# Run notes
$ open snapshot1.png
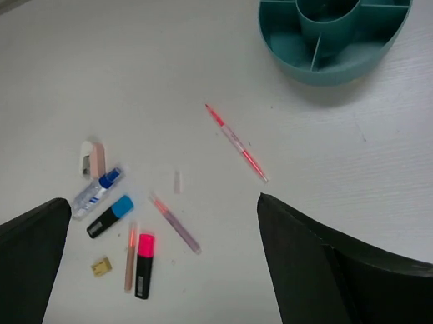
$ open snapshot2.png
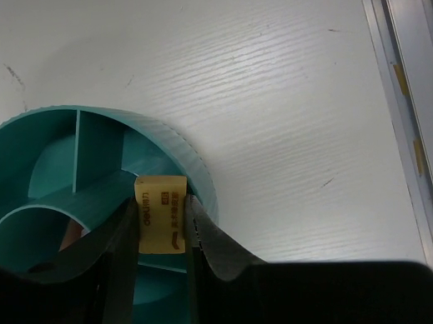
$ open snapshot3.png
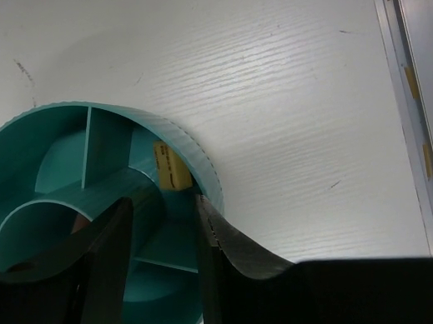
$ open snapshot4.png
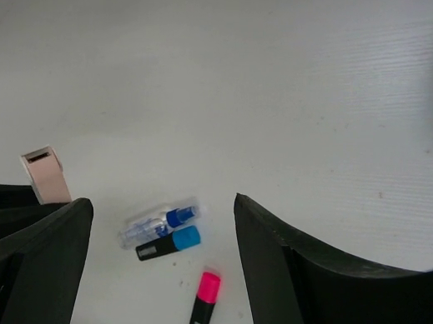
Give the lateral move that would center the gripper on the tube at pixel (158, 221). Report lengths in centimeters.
Left by 1.6cm.
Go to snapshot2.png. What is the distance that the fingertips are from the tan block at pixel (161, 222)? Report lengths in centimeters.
0.9cm.
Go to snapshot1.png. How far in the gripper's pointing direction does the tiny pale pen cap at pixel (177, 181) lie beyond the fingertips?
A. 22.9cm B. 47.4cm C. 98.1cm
A
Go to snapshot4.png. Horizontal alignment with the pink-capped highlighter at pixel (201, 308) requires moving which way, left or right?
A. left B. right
B
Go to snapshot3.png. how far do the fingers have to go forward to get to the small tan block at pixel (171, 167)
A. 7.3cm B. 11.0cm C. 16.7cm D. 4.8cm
D
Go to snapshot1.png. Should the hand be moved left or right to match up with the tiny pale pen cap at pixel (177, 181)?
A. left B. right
B
